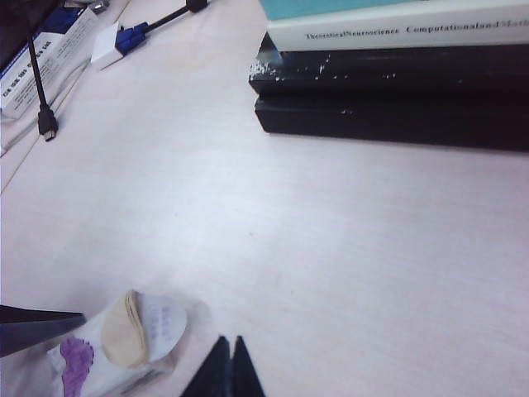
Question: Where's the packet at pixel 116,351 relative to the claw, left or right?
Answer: Left

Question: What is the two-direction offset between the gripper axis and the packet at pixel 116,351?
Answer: 8.4 cm to the left, 11.5 cm down

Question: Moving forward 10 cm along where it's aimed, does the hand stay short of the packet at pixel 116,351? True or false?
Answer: False

